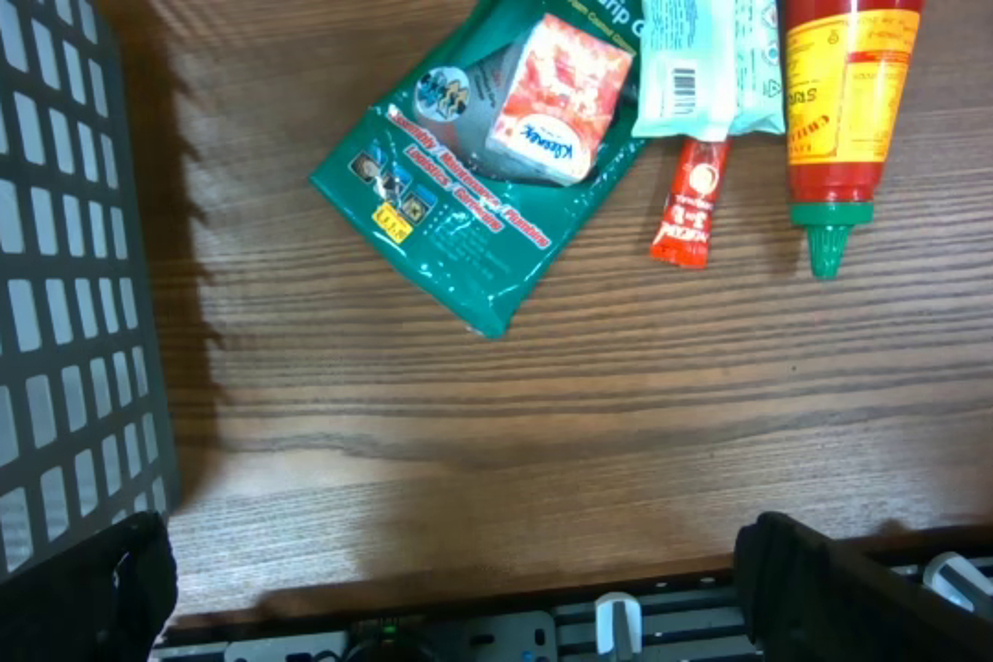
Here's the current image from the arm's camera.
Input: If the arm was aimed at the green package but stopped at the green lid, on which side of its target did it miss, right or left? Format: JSON
Output: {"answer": "right"}
Input: Scanning the photo from left to right, which object comes up first: the green lid or the green package? Format: JSON
Output: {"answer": "the green package"}
